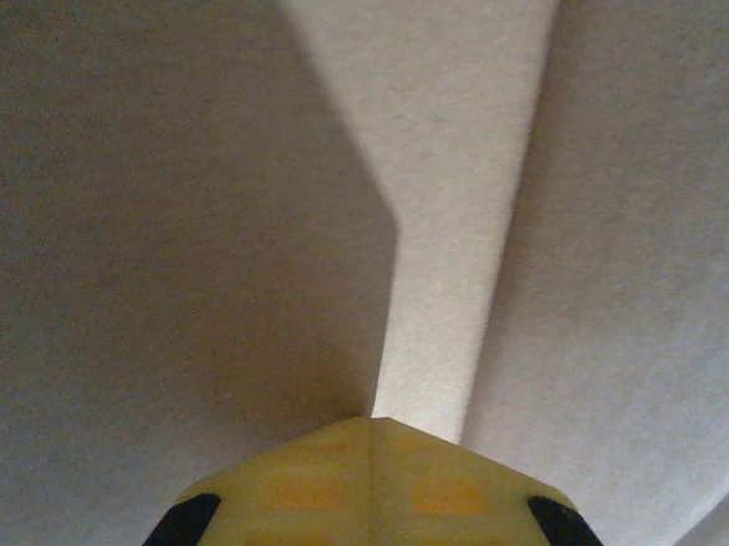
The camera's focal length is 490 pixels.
Please estimate how far the spot at (727, 327) lies from the spot at (584, 243). (in meters) Just the number. -> 0.025
Which has the larger depth value, the spot at (589, 98) or the spot at (584, 455)? -> spot at (584, 455)
Give the depth of the spot at (668, 132) relative to the camera. (in meters) Just the number. -> 0.067
Find the depth of the spot at (727, 327). (in meters) Just the number. -> 0.076
How far does the spot at (495, 168) lie from the point of view of this shot in meters? Just the number. -> 0.075
